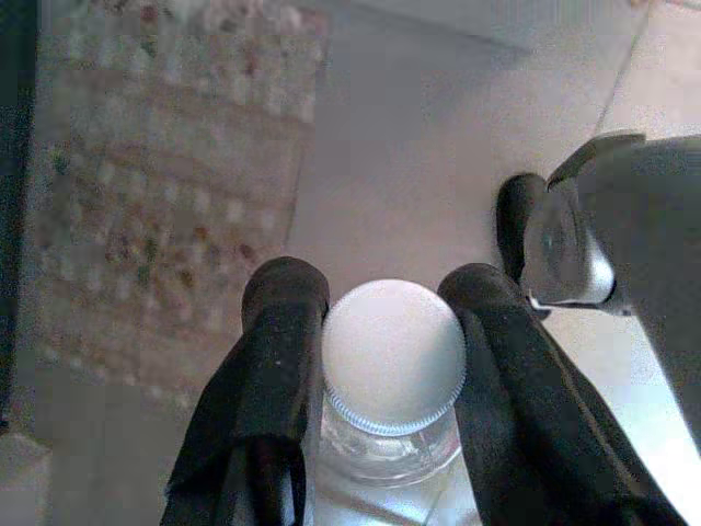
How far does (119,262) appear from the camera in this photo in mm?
705

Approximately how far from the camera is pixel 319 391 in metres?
0.075

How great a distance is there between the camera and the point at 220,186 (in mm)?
646

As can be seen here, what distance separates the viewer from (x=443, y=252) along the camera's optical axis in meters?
0.599

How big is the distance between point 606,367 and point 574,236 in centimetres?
40.6

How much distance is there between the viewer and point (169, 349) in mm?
727

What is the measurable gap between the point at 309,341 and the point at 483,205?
53.8cm

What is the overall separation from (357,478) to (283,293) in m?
0.062

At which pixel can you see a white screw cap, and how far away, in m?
(392, 352), 0.081 m

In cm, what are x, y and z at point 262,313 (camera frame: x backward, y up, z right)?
(-7.9, -1.0, -1.6)

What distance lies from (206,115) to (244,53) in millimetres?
101

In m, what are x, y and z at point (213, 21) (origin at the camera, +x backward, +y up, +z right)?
(-0.589, 0.316, -0.189)

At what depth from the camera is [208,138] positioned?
0.633 m

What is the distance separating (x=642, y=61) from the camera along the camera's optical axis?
52.5 centimetres

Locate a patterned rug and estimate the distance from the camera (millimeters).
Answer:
[154,186], 664 millimeters

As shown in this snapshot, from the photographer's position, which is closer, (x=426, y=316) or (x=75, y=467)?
(x=426, y=316)

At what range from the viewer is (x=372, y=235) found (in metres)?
0.615

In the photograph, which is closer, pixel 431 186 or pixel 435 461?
pixel 435 461

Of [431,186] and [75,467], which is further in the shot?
[75,467]
